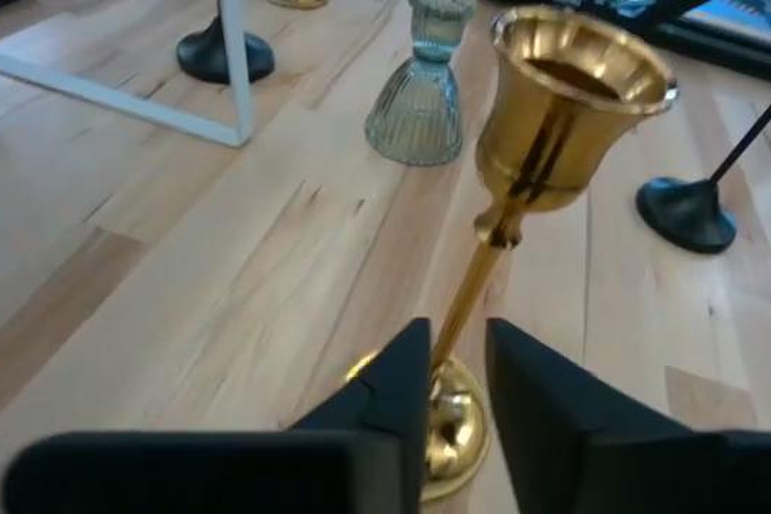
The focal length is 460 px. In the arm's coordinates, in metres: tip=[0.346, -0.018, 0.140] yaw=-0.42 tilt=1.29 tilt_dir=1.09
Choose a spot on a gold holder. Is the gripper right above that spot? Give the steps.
Gold holder: pixel (584, 79)
Spot straight below the gripper: (460, 342)
Offset right in the picture ≈ 0.010 m
Offset up in the picture ≈ 0.015 m
Picture right, in the arm's axes = (cos(yaw), sin(yaw)) = (cos(-0.42), sin(-0.42)) = (0.913, -0.408)
Picture up, in the arm's axes = (-sin(yaw), cos(yaw)) = (0.408, 0.913)
Move = offset right × picture right + offset up × picture up = 0.010 × (0.913, -0.408) + 0.015 × (0.408, 0.913) = (0.015, 0.010) m
Goal = tip + move = (0.346, -0.018) + (0.015, 0.010) = (0.361, -0.008) m
Length of the move = √(0.015² + 0.010²) = 0.018 m
Lined up (within 0.02 m)? 0.018 < 0.02, so yes
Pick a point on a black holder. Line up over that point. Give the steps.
Black holder: pixel (202, 47)
Spot straight below the gripper: (460, 342)
Offset right in the picture ≈ -0.171 m
Offset up in the picture ≈ 0.293 m
Picture right, in the arm's axes = (cos(yaw), sin(yaw)) = (cos(-0.42), sin(-0.42)) = (0.913, -0.408)
Picture up, in the arm's axes = (-sin(yaw), cos(yaw)) = (0.408, 0.913)
Move = offset right × picture right + offset up × picture up = -0.171 × (0.913, -0.408) + 0.293 × (0.408, 0.913) = (-0.037, 0.337) m
Goal = tip + move = (0.346, -0.018) + (-0.037, 0.337) = (0.309, 0.319) m
Length of the move = √((-0.037)² + 0.337²) = 0.339 m
Lined up to begin with (within 0.02 m)? 0.339 ≥ 0.02, so no
